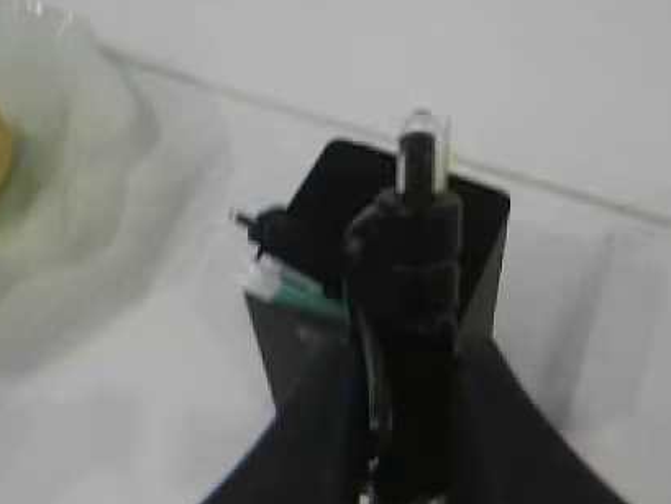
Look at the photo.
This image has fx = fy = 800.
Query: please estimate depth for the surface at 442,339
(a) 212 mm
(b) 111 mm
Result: b
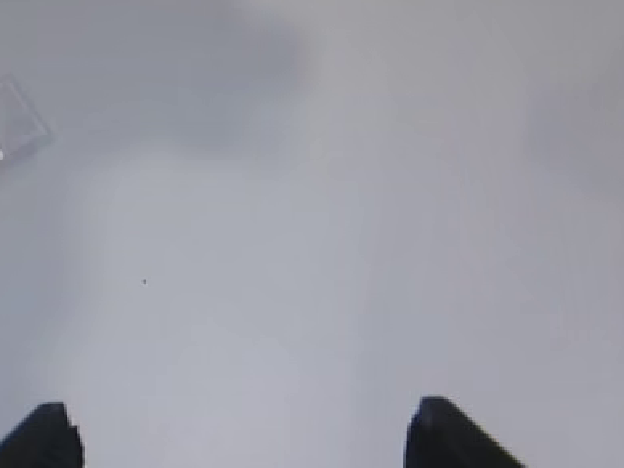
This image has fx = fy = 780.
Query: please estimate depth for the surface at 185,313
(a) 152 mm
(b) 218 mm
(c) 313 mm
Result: c
